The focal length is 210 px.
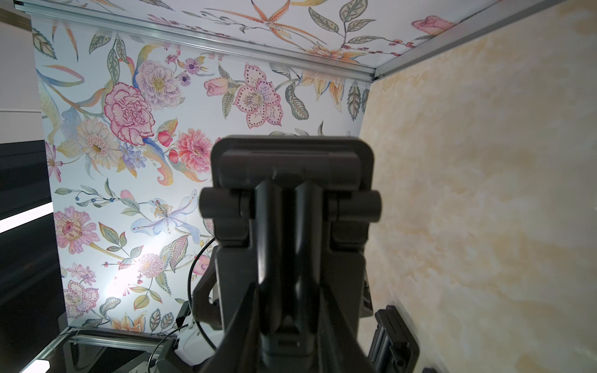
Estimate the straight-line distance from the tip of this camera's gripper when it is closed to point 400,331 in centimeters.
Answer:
27.0

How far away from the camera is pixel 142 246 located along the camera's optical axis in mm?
734

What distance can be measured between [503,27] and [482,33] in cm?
3.2

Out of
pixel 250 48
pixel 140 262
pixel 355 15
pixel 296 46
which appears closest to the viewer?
pixel 355 15

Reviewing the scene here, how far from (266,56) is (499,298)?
631 millimetres

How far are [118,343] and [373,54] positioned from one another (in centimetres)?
124.5

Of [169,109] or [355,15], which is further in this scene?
[169,109]

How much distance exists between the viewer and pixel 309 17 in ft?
1.227

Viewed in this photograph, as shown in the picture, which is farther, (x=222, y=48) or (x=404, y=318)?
(x=222, y=48)

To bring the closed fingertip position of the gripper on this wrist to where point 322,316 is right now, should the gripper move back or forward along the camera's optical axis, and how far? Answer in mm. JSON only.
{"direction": "back", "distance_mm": 24}

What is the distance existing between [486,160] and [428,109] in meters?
0.122

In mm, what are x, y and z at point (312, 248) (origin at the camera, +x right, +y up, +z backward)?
(8, -23, -75)

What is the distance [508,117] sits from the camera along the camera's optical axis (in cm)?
19.0

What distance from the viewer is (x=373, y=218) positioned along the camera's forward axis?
0.077 metres

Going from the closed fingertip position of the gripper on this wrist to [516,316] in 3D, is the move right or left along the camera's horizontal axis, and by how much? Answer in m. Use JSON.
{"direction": "right", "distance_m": 0.176}

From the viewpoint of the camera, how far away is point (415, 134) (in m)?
0.324

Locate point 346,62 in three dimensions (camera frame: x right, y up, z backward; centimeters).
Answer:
(14.8, 29.5, -56.4)

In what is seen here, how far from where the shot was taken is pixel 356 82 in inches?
24.19

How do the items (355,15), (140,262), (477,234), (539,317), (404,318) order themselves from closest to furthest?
1. (539,317)
2. (477,234)
3. (404,318)
4. (355,15)
5. (140,262)

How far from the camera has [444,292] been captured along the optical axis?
231 millimetres

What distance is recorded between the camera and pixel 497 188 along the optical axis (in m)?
0.191

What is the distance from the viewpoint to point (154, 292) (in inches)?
30.72

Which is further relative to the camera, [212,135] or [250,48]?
[212,135]

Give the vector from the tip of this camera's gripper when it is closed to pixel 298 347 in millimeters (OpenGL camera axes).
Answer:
(2, -8, 17)

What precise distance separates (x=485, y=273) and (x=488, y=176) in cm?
8.4

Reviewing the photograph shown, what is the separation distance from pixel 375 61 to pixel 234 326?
58.8 centimetres

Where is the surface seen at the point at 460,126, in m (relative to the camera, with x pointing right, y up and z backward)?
(0.196, 0.057, -0.241)
